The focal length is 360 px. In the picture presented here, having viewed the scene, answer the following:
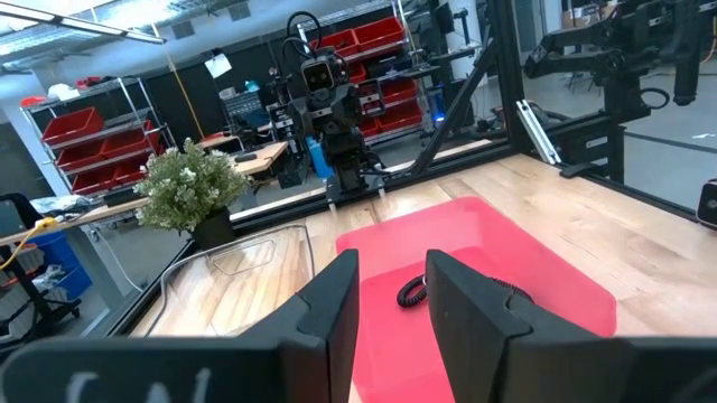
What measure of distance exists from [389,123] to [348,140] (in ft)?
13.59

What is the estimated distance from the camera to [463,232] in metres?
0.48

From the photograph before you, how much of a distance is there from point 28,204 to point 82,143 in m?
2.51

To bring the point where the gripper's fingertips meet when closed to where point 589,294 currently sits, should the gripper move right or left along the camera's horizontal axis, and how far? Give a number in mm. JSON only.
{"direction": "right", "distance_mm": 160}

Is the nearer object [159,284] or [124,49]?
[159,284]

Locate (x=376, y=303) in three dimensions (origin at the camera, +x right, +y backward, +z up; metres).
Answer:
(0.018, -0.433, -0.118)

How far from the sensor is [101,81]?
427.1 centimetres

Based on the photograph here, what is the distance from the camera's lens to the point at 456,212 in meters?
0.48

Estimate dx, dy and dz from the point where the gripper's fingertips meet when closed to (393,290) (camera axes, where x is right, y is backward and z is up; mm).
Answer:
(30, -339, -86)

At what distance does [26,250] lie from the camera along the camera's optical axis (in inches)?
103.98

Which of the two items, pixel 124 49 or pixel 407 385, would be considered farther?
pixel 124 49

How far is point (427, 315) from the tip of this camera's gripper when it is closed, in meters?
0.30

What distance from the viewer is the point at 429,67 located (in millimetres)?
4123

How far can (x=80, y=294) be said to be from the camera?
297.2cm

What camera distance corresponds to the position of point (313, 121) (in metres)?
0.58

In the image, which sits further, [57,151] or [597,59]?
[57,151]

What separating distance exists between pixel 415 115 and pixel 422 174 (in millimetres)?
4092

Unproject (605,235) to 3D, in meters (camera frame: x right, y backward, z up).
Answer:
(0.292, -0.430, -0.036)

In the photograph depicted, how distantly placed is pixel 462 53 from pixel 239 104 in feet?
8.44

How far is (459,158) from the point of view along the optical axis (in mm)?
811

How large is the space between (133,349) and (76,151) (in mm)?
5492

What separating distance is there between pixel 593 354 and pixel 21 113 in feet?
19.17

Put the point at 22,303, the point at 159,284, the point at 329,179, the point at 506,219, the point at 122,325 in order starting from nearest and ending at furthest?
the point at 506,219, the point at 122,325, the point at 159,284, the point at 329,179, the point at 22,303

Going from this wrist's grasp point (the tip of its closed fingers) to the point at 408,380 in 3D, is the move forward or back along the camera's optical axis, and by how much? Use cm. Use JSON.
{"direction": "forward", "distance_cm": 20.8}

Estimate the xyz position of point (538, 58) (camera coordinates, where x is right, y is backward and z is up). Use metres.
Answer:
(0.486, -0.991, 0.403)

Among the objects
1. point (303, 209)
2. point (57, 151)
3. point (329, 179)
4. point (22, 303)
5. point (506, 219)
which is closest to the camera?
point (506, 219)

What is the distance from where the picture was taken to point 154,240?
3.43 metres
